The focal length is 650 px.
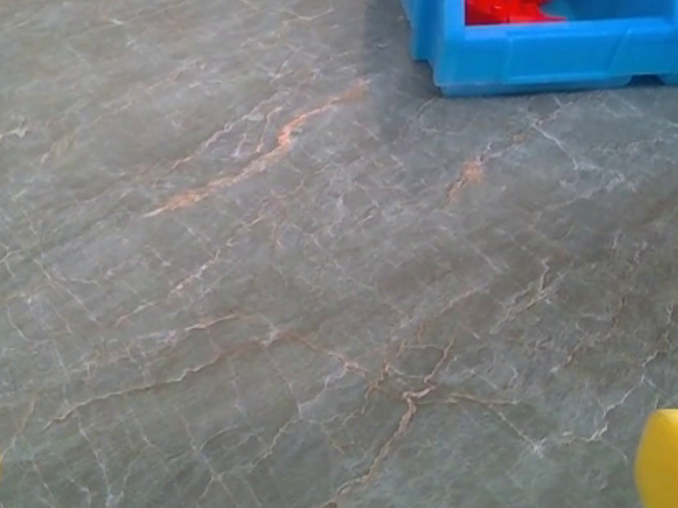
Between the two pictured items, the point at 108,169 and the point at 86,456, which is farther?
the point at 108,169

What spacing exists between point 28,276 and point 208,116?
0.489 ft

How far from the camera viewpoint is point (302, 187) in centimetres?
36.2

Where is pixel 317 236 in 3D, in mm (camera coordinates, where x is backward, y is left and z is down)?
(-338, 11, -9)

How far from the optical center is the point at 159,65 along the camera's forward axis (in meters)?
0.436

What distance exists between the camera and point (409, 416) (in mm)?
275

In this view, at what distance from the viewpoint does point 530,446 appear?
0.884 feet

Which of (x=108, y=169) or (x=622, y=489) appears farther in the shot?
(x=108, y=169)

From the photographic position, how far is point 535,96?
42.5cm

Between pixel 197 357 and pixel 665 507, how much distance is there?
0.732 feet

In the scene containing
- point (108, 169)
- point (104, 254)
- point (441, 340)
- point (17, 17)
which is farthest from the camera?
point (17, 17)

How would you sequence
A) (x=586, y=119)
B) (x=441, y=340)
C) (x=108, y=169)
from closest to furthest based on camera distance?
(x=441, y=340) < (x=108, y=169) < (x=586, y=119)

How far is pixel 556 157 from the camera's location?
1.266 feet

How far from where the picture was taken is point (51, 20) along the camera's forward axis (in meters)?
0.473

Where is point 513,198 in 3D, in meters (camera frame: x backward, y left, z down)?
(-0.362, -0.096, -0.031)

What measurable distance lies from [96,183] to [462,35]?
0.225 meters

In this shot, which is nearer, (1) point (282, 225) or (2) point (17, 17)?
(1) point (282, 225)

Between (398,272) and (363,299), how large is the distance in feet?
0.080

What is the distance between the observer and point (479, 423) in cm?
27.5

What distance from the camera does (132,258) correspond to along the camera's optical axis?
12.73 inches

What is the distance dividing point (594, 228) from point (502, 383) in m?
0.114

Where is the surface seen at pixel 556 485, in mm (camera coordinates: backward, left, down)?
(-259, -83, 88)

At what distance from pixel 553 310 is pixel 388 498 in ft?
0.398
